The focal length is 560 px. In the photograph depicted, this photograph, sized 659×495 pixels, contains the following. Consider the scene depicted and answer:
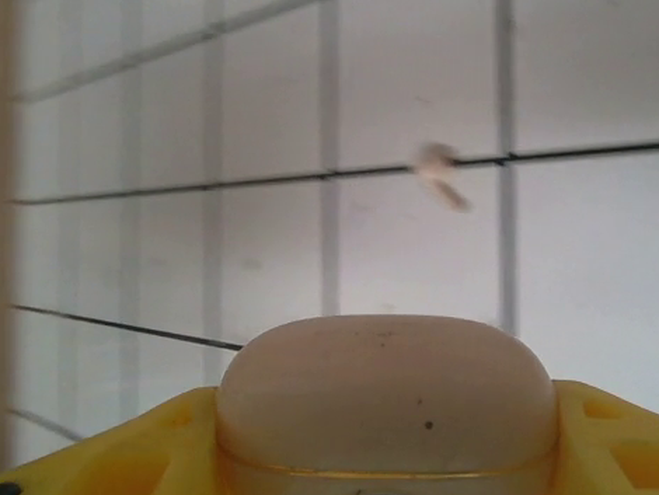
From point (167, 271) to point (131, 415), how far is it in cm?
11.9

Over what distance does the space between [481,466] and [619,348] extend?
0.15m

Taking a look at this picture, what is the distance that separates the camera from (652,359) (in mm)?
193

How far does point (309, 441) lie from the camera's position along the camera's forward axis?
7.6 cm

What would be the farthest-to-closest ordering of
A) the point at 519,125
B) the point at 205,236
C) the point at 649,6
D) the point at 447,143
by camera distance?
1. the point at 205,236
2. the point at 447,143
3. the point at 519,125
4. the point at 649,6

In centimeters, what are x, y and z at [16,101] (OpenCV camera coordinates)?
(-30.7, -14.4, 56.0)

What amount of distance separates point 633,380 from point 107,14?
44.4 centimetres

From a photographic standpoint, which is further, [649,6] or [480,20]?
[480,20]

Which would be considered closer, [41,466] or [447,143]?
[41,466]

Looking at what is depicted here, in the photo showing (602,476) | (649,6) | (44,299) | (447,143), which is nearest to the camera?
(602,476)

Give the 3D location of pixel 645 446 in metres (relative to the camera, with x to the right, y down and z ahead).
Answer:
(0.039, 0.025, 0.067)

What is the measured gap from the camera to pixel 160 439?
0.08 meters

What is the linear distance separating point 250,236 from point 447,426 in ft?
0.89

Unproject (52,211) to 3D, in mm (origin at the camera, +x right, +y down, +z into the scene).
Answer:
(-243, -33, 506)

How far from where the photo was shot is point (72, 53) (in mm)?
480

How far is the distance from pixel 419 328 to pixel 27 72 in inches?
22.73

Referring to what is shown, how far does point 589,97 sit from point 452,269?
9.2 centimetres

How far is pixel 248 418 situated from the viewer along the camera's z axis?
0.08 meters

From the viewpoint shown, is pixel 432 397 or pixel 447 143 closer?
pixel 432 397

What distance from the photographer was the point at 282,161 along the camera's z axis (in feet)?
1.04

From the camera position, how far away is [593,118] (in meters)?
0.20

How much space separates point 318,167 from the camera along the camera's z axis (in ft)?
0.97

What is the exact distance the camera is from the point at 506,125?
22.7 cm
